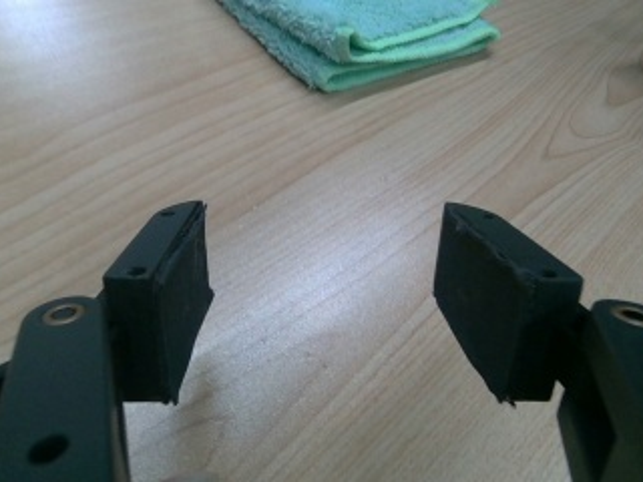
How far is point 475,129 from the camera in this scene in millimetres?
210

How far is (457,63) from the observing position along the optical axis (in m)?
0.243

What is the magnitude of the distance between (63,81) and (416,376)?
0.186m

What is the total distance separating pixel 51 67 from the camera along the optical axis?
18.7 cm

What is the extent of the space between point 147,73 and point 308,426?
167mm

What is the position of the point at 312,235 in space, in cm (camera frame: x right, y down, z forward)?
(-0.3, -0.2, 15.7)

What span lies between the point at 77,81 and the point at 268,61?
88 millimetres

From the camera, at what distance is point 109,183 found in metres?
0.155

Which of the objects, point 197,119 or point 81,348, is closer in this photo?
point 81,348

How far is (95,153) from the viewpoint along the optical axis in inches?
6.39

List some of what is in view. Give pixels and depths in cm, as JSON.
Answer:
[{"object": "towel", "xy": [362, 31], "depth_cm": 20.9}]

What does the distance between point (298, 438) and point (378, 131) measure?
5.27 inches

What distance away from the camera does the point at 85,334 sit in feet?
0.200

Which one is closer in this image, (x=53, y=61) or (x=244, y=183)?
(x=244, y=183)

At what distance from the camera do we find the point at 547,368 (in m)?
0.076

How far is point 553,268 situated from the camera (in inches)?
2.94

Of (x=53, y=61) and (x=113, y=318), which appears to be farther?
(x=53, y=61)

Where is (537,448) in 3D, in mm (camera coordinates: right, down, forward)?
(61, 59, 127)
